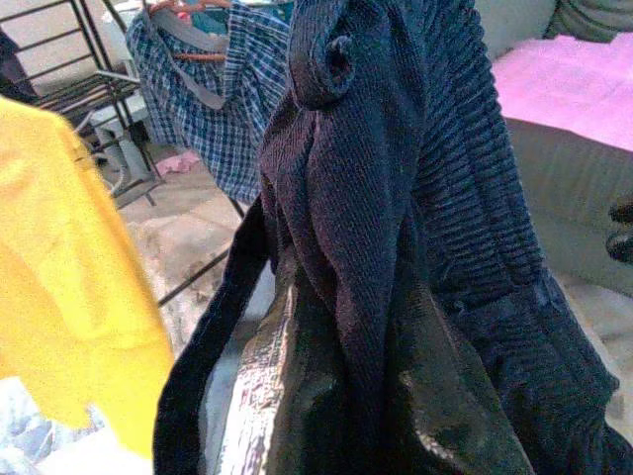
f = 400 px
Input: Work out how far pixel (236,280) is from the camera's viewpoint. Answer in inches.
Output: About 4.1 in
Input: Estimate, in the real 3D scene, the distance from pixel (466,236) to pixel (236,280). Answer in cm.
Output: About 6.6 cm
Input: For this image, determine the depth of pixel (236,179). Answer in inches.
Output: About 28.5 in
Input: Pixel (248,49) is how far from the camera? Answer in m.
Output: About 0.572 m
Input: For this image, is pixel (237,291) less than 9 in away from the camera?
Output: Yes
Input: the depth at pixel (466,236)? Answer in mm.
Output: About 115 mm
